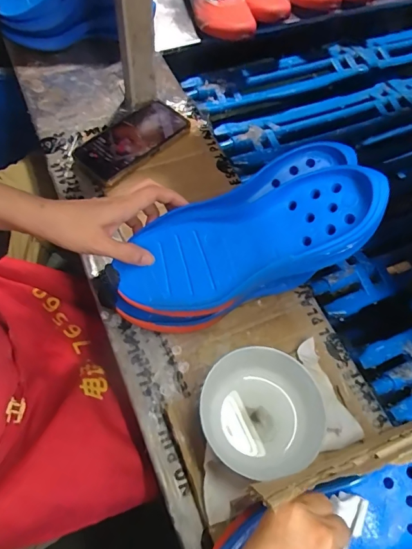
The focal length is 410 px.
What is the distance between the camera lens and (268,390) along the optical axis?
0.40m

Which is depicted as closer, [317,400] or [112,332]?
[317,400]

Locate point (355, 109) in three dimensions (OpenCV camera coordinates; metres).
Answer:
(0.271, -0.299, 0.741)

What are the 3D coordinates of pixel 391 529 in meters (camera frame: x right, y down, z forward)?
(0.147, 0.202, 0.324)

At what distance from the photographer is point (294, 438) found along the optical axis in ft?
1.25

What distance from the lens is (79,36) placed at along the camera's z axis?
2.218 ft

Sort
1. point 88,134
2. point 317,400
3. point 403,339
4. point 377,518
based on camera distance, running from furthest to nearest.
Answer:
1. point 88,134
2. point 403,339
3. point 317,400
4. point 377,518

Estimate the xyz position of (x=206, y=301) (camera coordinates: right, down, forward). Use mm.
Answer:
(0, 26, 390)

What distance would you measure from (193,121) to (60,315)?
1.129ft

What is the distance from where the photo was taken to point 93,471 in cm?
41.9

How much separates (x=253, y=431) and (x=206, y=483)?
6.2cm

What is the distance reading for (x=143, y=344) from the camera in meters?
0.45

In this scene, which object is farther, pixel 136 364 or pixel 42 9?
pixel 42 9

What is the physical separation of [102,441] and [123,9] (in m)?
0.51

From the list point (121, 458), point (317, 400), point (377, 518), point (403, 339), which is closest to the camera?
point (377, 518)

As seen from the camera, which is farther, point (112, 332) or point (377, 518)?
point (112, 332)

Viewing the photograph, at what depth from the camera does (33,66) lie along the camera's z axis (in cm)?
66.2

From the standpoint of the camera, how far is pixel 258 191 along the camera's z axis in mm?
414

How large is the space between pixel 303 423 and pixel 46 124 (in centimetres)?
53.8

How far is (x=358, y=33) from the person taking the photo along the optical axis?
102.0cm

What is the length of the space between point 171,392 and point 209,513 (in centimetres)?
11.7

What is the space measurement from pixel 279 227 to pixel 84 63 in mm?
503

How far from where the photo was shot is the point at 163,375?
435mm
